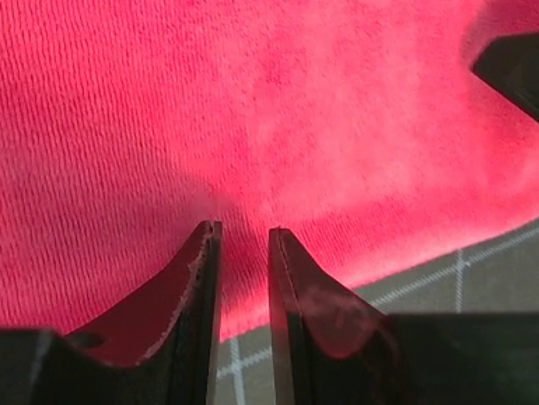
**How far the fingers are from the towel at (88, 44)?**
Distance from the claw tips to the towel is estimated at 64 millimetres.

